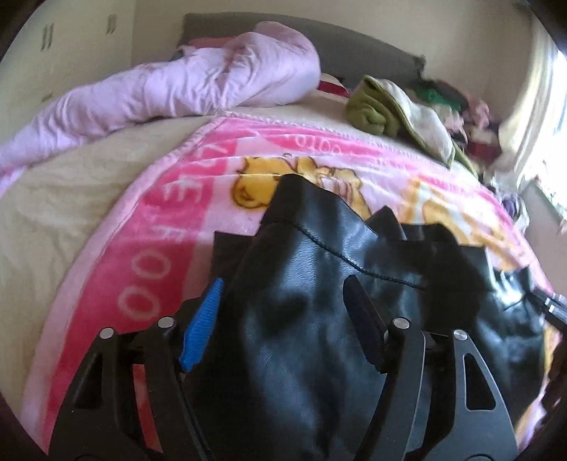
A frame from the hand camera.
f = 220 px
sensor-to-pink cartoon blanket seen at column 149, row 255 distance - 17.9 centimetres
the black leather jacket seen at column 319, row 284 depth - 12.6 centimetres
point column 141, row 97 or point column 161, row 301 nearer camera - Point column 161, row 301
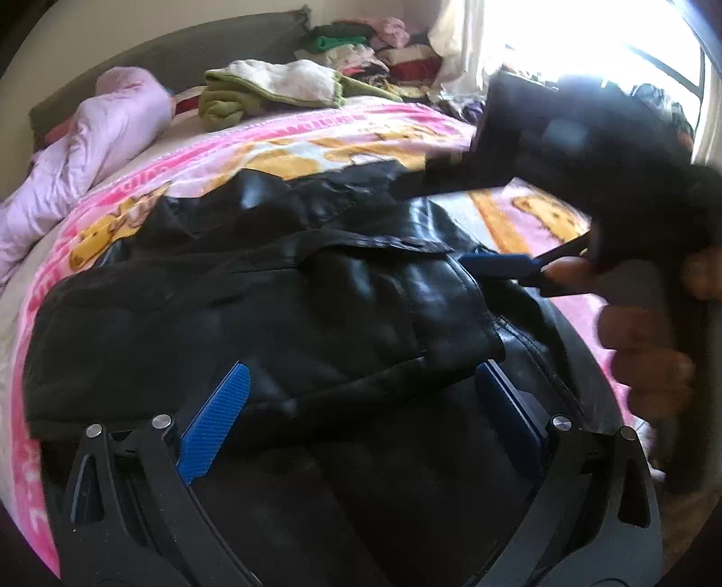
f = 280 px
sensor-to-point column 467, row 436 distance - 13.5 centimetres
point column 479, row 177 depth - 9.6 centimetres
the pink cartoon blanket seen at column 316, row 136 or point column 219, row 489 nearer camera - Point column 219, row 489
